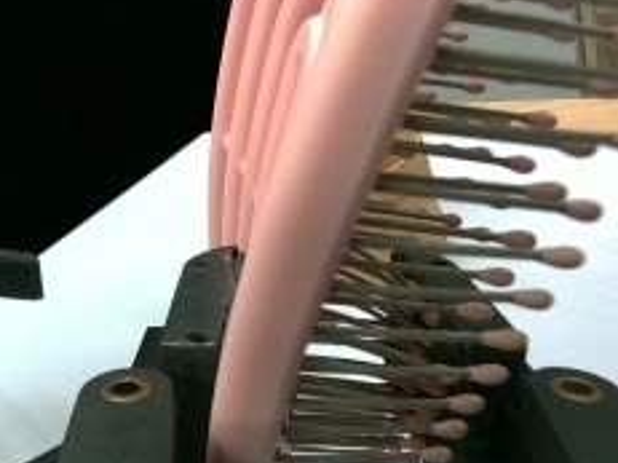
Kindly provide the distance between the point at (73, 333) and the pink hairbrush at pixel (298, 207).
My estimate is 42.1 cm.
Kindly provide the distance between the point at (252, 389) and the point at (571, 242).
My estimate is 31.0 cm.
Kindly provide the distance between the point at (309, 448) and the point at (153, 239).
My estimate is 45.4 cm.
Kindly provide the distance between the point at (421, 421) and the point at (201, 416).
My estimate is 3.1 cm.
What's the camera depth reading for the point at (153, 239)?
It's 51.5 cm away.
